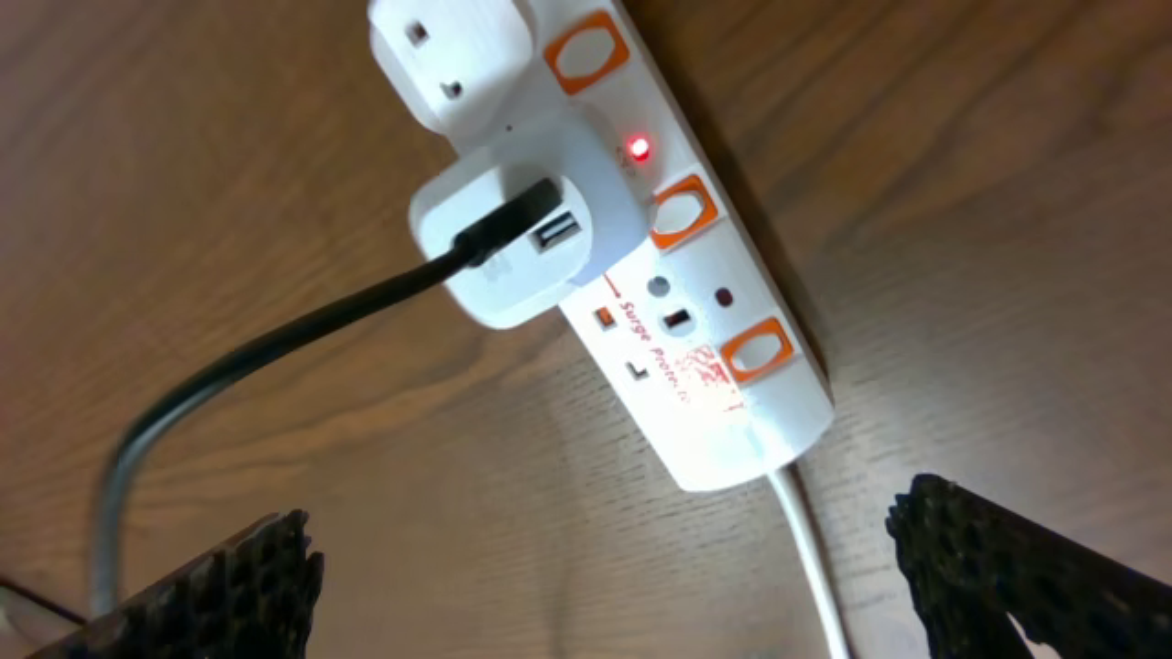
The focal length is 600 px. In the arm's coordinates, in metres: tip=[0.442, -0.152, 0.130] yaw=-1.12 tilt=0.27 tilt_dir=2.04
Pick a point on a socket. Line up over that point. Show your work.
Socket: pixel (704, 301)
Where the gripper would land: (675, 294)
Error right in the picture ≈ 0.009 m
Error up in the picture ≈ -0.002 m
Picture right, in the arm's axes = (cos(yaw), sin(yaw)) = (cos(-1.12), sin(-1.12)) = (0.436, -0.900)
Picture up, in the arm's axes = (-sin(yaw), cos(yaw)) = (0.900, 0.436)
Move = error right · picture right + error up · picture up = 0.009 · (0.436, -0.900) + (-0.002) · (0.900, 0.436) = (0.002, -0.009) m
Goal = tip + move = (0.442, -0.152) + (0.002, -0.009) = (0.444, -0.161) m
Length of the move = √(0.002² + (-0.009)²) = 0.009 m
Lined up already (within 0.02 m)? 0.009 < 0.02, so yes
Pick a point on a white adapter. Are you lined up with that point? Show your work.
White adapter: pixel (520, 282)
Where the gripper would land: (675, 294)
Error right in the picture ≈ -0.040 m
Error up in the picture ≈ 0.011 m
Picture right, in the arm's axes = (cos(yaw), sin(yaw)) = (cos(-1.12), sin(-1.12)) = (0.436, -0.900)
Picture up, in the arm's axes = (-sin(yaw), cos(yaw)) = (0.900, 0.436)
Move = error right · picture right + error up · picture up = -0.040 · (0.436, -0.900) + 0.011 · (0.900, 0.436) = (-0.008, 0.041) m
Goal = tip + move = (0.442, -0.152) + (-0.008, 0.041) = (0.434, -0.111) m
Length of the move = √((-0.008)² + 0.041²) = 0.042 m
Lined up (within 0.02 m)? 0.042 ≥ 0.02, so no
